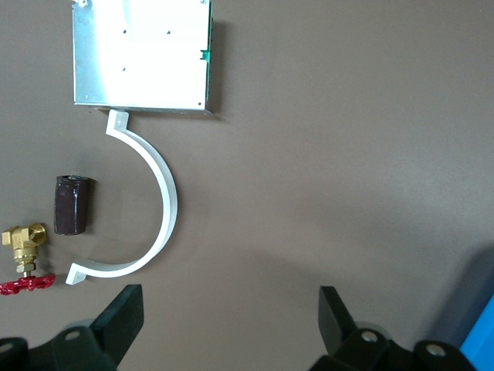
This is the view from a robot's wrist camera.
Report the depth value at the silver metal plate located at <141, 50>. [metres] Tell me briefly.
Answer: The z-distance from the camera to the silver metal plate located at <141, 50> is 0.272 metres.
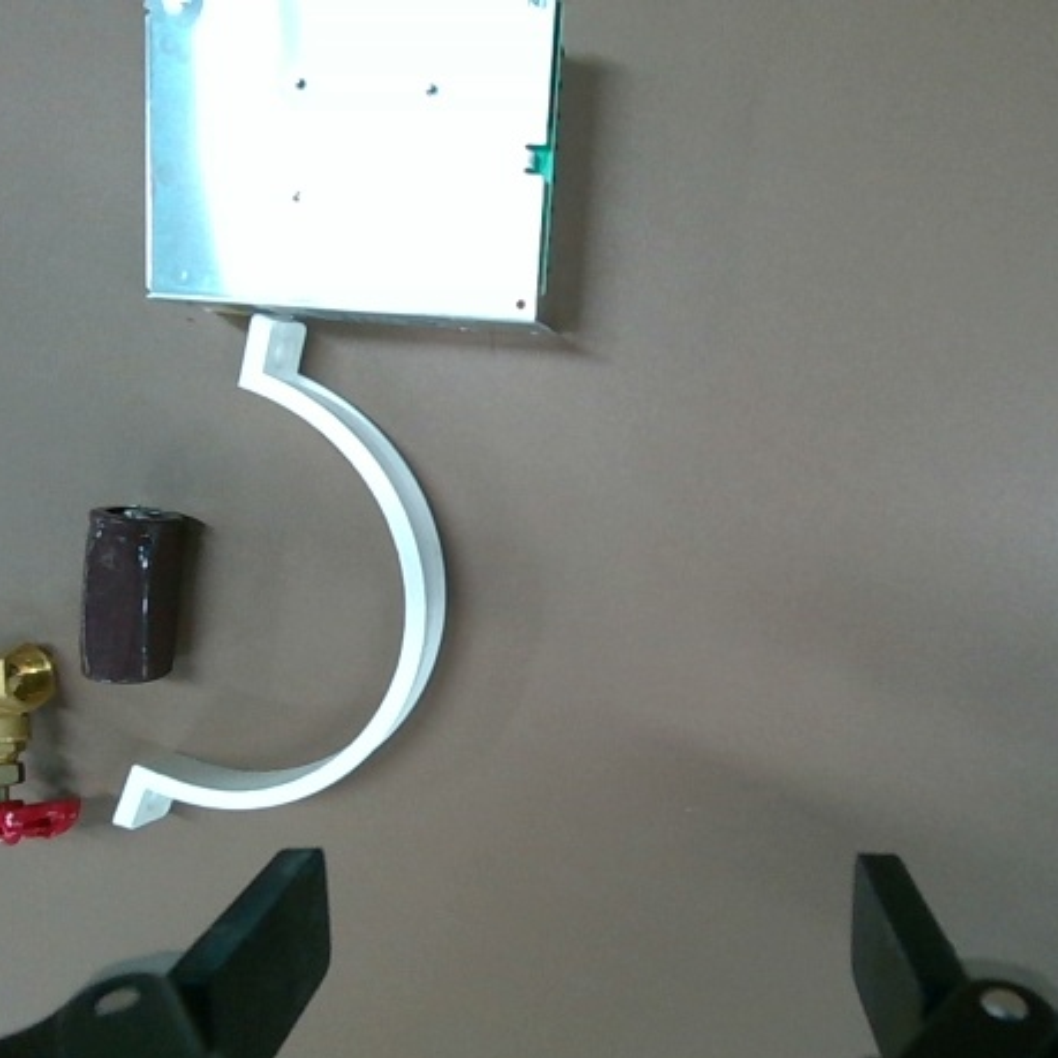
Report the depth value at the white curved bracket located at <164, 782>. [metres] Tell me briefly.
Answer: The z-distance from the camera to the white curved bracket located at <164, 782> is 0.327 metres.
